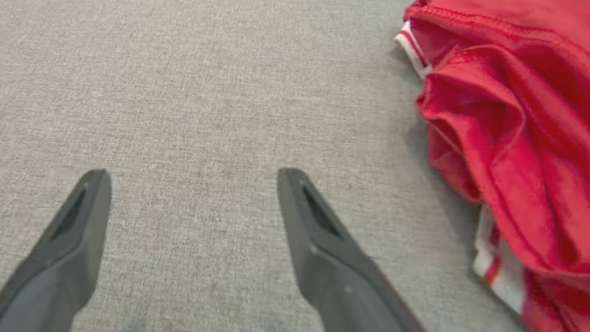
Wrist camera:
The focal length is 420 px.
Operator: depth from camera for the point at (505, 255)
Robot: Roughly 162 mm from the viewpoint.
Operator: depth from camera for the point at (193, 119)
Robot: Roughly 201 mm from the viewpoint.
Operator: depth from camera for the point at (504, 208)
Robot: Roughly 153 mm from the viewpoint.
Operator: depth from camera for the point at (339, 190)
Robot: Roughly 184 mm from the viewpoint.
Operator: depth from camera for the point at (227, 91)
Robot: Roughly 218 mm from the viewpoint.
Operator: depth from camera for the point at (74, 28)
Robot: Roughly 253 mm from the viewpoint.
Operator: What's the depth of the point at (1, 94) in this frame?
Robot: The point at (1, 94) sits about 202 mm away.
